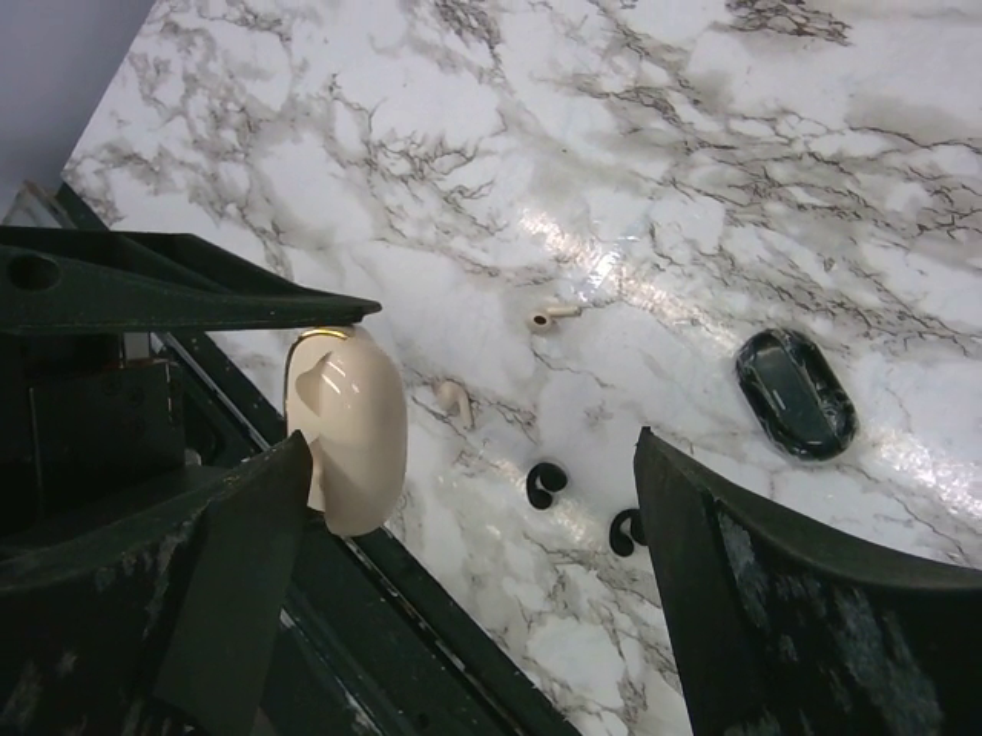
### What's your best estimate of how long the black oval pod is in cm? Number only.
6.5

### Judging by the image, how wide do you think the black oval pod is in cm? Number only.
3.8

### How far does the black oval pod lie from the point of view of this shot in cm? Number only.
27.6

